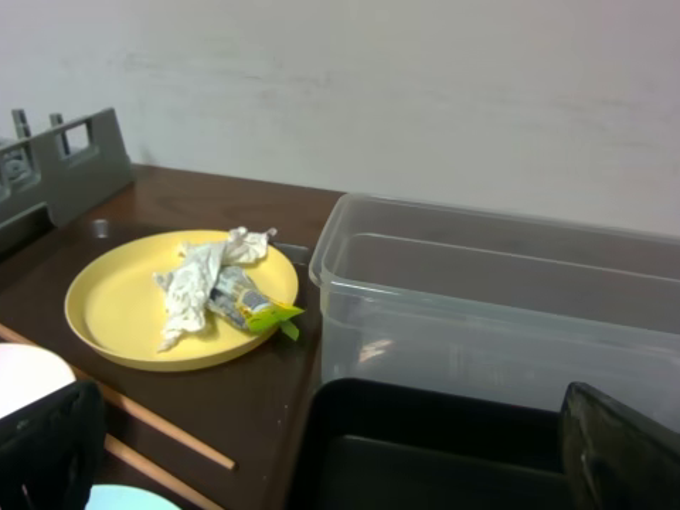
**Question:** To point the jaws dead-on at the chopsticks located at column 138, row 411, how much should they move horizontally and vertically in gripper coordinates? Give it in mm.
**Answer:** 121 millimeters to the left and 143 millimeters down

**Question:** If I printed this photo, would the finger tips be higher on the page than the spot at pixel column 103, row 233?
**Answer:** no

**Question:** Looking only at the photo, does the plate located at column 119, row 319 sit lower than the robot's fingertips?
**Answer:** no

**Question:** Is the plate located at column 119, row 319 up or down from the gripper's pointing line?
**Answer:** down

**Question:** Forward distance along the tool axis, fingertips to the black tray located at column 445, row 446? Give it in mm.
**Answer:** 134 millimeters

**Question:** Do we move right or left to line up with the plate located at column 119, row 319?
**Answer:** left

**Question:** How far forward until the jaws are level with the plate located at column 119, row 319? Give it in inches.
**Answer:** 9.4 inches

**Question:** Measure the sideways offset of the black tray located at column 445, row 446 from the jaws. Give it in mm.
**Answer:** 72 millimeters to the right

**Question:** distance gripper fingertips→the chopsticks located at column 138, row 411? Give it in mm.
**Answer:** 242 millimeters

